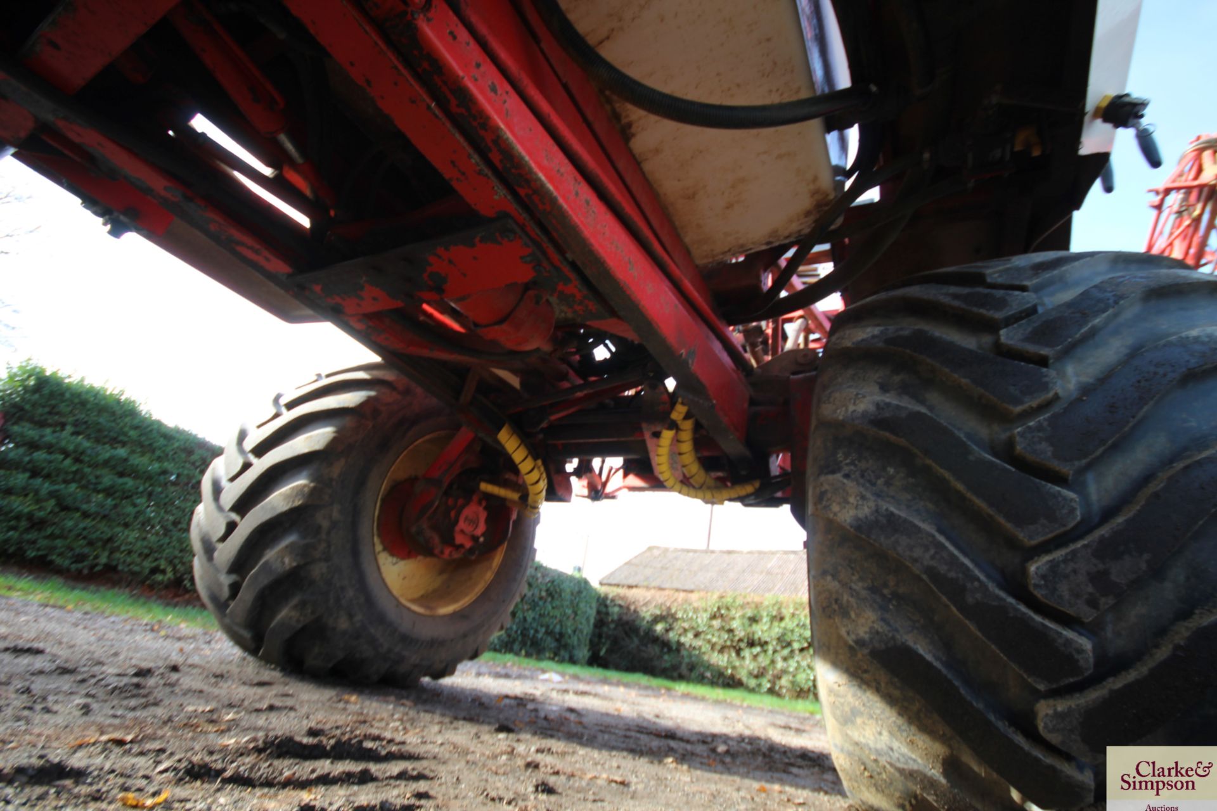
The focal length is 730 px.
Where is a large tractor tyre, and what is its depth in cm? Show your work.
Location: (334, 545)
Endpoints: (256, 428), (448, 674)
Size in pixels = √((448 - 256)² + (674 - 428)²) = 312 px
Actual size ≈ 114.5 cm
Distance from the camera = focal length · actual size / size in pixels = 730 · 114.5 / 312 = 267.9 cm
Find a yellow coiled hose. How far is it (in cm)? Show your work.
Location: (691, 464)
Endpoints: (662, 431), (723, 501)
Size in pixels = √((723 - 662)² + (501 - 431)²) = 93 px
Actual size ≈ 33.3 cm
Distance from the camera = focal length · actual size / size in pixels = 730 · 33.3 / 93 = 261.4 cm
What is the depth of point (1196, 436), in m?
1.676
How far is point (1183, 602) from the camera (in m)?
1.613
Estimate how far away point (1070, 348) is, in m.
1.782
